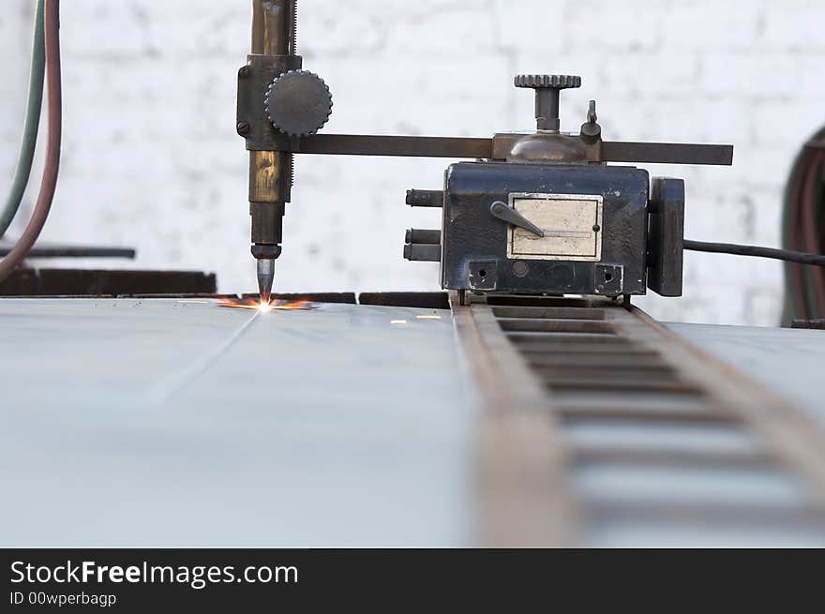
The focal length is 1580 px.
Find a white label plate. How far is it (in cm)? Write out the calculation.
Pixel: (558, 227)
Edges: (510, 229), (602, 226)
Span in pixels = sqrt((602 - 510)**2 + (229 - 226)**2) = 92 px
Actual span ~ 8.5 cm
Depth = focal length * actual span / span in pixels = 1580 * 8.5 / 92 = 146.0 cm
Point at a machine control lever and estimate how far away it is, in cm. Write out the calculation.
Pixel: (514, 217)
Edges: (490, 205), (544, 234)
Span in pixels = sqrt((544 - 490)**2 + (234 - 205)**2) = 61 px
Actual span ~ 5.6 cm
Depth = focal length * actual span / span in pixels = 1580 * 5.6 / 61 = 145.0 cm
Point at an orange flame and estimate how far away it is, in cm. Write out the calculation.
Pixel: (266, 307)
Edges: (217, 303), (316, 307)
Span in pixels = sqrt((316 - 217)**2 + (307 - 303)**2) = 99 px
Actual span ~ 10.1 cm
Depth = focal length * actual span / span in pixels = 1580 * 10.1 / 99 = 161.2 cm
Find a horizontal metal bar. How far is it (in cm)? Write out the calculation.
Pixel: (486, 149)
Edges: (287, 145), (729, 153)
Span in pixels = sqrt((729 - 287)**2 + (153 - 145)**2) = 442 px
Actual span ~ 43.9 cm
Depth = focal length * actual span / span in pixels = 1580 * 43.9 / 442 = 156.9 cm
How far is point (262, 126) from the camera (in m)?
1.525
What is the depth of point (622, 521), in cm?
84.9
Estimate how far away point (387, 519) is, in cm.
86.3
